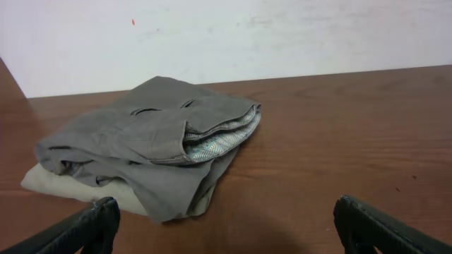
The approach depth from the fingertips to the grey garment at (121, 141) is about 0.150 meters.
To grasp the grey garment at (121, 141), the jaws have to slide left.
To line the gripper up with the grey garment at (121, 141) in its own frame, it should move 0.118 meters to the left and 0.054 meters down.
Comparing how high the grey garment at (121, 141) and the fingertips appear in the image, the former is higher.
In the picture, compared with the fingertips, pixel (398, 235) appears lower.
